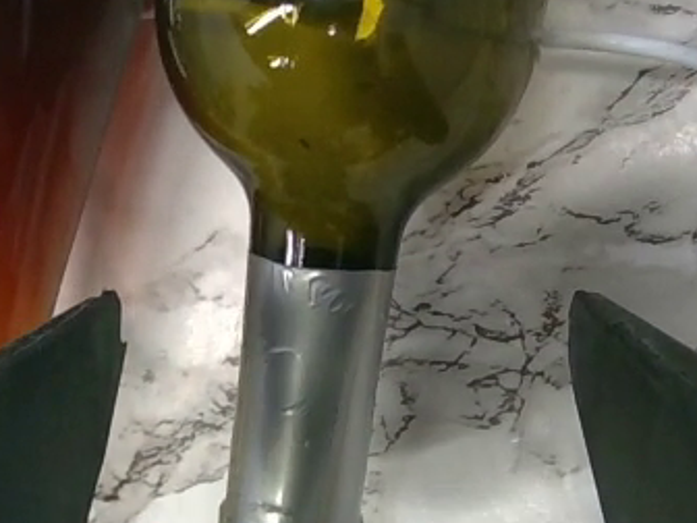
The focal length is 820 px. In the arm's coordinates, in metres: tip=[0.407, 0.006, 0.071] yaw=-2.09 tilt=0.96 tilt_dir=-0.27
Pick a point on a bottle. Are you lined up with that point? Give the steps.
Bottle: at (351, 54)
Spot straight below the gripper: (345, 317)
Gap right in the image: about 0.009 m
Gap up in the image: about 0.044 m
Image right, in the arm's axes = (cos(yaw), sin(yaw)) = (cos(-2.09), sin(-2.09)) = (-0.496, -0.868)
Image up, in the arm's axes = (-sin(yaw), cos(yaw)) = (0.868, -0.496)
Move = gap right * image right + gap up * image up = 0.009 * (-0.496, -0.868) + 0.044 * (0.868, -0.496) = (0.034, -0.030) m
Target = tip + move = (0.407, 0.006) + (0.034, -0.030) = (0.441, -0.024) m
Length of the move = sqrt(0.034^2 + (-0.030)^2) = 0.045 m
Lined up (within 0.02 m)? 0.045 >= 0.02, so no
